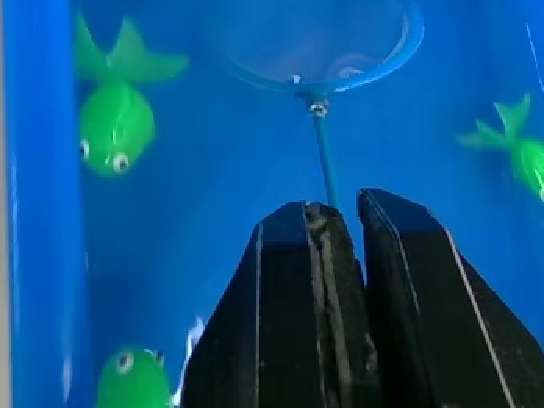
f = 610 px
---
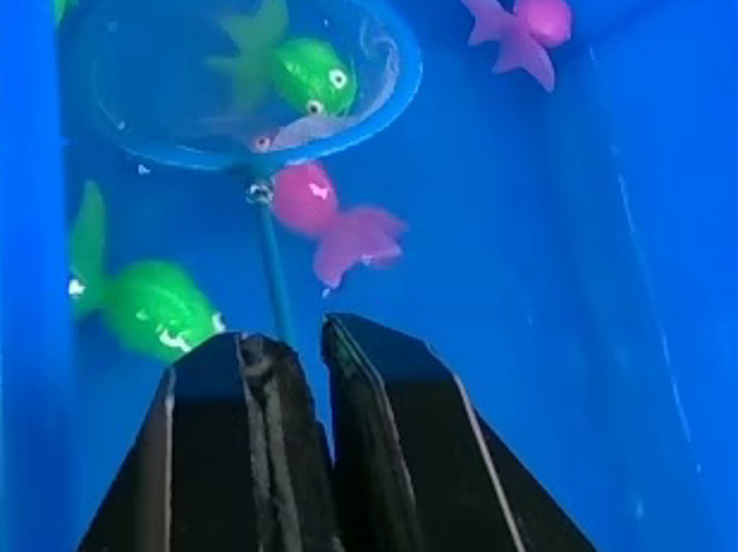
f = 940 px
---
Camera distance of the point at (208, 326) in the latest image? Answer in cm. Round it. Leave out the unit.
18
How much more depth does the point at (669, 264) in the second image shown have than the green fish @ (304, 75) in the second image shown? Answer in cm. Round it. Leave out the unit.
6
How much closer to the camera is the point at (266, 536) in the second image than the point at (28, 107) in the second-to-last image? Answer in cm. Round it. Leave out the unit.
3
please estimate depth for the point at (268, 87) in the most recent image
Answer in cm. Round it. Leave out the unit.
20
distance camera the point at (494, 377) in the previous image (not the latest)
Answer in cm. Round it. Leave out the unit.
6
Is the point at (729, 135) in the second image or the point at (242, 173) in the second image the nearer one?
point at (242, 173) in the second image
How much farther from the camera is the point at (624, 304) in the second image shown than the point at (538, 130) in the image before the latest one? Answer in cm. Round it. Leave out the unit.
5
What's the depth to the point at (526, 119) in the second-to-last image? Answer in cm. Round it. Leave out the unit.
21
